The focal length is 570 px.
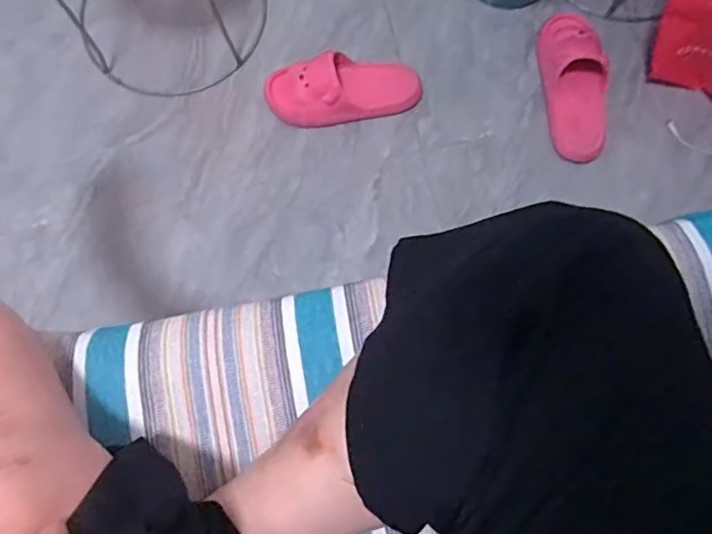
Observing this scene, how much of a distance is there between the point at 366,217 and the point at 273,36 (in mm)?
421

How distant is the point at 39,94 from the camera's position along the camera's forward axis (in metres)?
1.086

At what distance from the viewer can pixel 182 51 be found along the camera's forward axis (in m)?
1.120

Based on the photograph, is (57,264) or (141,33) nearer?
(57,264)

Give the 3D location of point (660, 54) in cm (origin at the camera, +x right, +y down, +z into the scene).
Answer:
(59.7, -41.8, 112.6)

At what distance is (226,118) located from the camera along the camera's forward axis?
108.4 centimetres

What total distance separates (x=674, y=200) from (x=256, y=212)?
764 mm

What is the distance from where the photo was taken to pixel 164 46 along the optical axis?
1124 millimetres

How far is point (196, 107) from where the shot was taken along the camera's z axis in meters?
1.090

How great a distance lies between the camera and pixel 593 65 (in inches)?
40.34

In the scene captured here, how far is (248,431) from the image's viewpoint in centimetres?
43.5

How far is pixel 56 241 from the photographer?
100.1 cm

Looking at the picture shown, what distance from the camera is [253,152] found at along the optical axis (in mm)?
1060

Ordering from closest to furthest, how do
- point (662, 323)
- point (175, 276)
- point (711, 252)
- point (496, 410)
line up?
point (662, 323), point (496, 410), point (711, 252), point (175, 276)

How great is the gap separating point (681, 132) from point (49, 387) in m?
1.123

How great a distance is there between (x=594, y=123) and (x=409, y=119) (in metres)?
0.334

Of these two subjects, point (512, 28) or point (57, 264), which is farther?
point (512, 28)

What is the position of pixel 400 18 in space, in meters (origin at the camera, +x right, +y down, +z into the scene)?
(0.088, -0.494, 1.144)

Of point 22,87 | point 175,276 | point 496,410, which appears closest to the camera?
point 496,410

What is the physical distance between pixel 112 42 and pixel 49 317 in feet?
1.802

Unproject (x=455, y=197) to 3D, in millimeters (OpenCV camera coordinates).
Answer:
(178, -124, 1025)

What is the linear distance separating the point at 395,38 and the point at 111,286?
708mm

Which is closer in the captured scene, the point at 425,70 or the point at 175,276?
the point at 175,276
